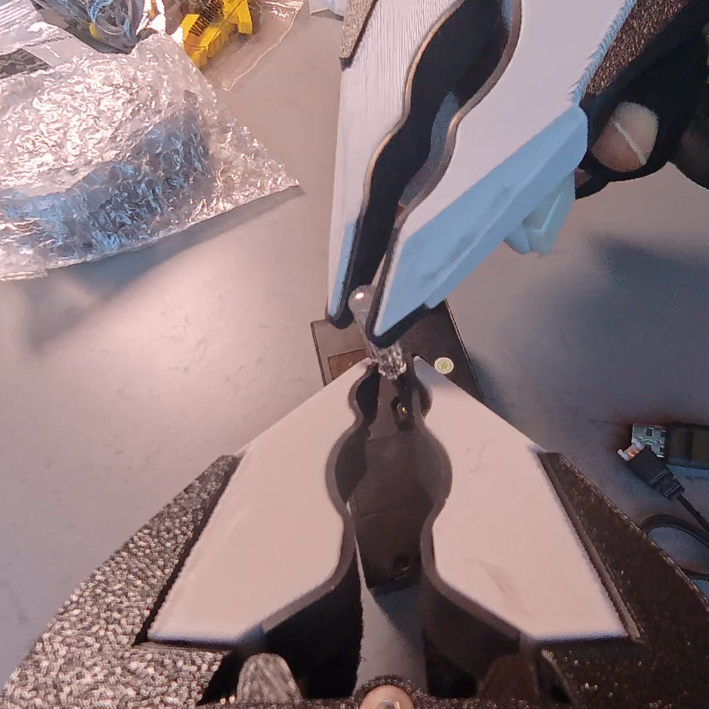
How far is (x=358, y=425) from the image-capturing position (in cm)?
10.5

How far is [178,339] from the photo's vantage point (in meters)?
0.227

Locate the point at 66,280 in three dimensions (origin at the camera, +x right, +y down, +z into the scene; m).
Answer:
(-0.138, -0.032, 0.253)

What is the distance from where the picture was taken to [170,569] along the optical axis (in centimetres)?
7.2

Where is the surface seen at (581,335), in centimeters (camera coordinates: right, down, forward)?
(10.4, -0.7, 20.8)

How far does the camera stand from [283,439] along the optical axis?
10.2 cm

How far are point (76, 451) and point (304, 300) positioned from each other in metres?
0.115

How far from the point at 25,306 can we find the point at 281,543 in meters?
0.227

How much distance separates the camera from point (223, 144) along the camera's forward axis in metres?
0.280

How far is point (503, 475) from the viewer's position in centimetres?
8.7

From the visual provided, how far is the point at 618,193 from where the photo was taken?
0.842 ft

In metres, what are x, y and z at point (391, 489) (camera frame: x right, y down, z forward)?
(0.013, 0.047, 0.156)

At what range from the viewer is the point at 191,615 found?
64 mm

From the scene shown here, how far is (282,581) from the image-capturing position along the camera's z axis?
0.068 metres
